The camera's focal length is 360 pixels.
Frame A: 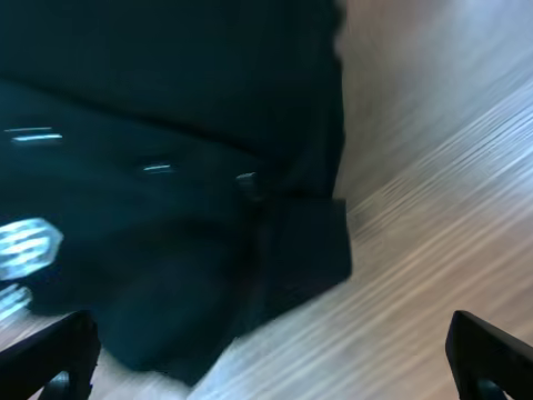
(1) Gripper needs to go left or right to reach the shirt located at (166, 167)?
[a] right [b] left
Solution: b
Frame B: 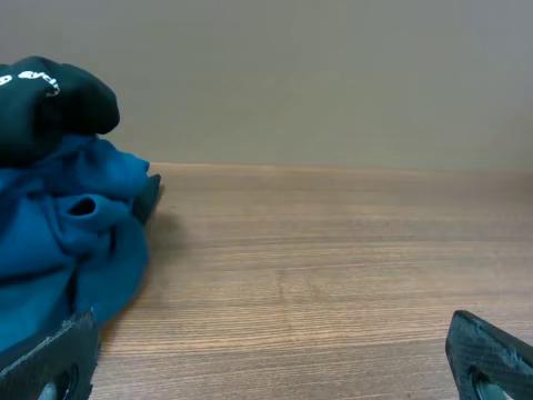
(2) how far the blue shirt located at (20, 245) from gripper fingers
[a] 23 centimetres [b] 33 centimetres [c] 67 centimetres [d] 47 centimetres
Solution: a
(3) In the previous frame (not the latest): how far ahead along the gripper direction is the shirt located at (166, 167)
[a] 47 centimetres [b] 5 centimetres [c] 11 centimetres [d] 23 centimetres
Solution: c
